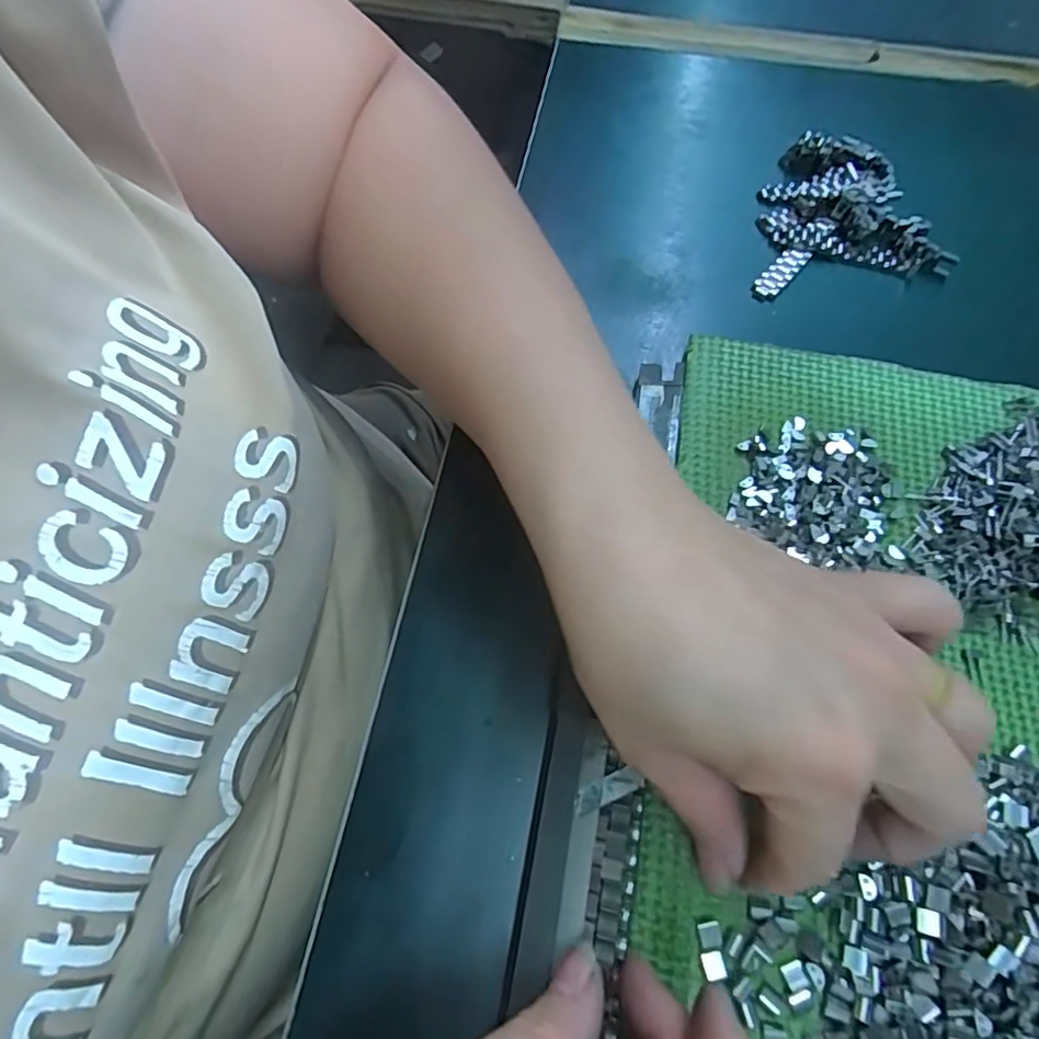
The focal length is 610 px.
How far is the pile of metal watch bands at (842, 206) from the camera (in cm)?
31.9
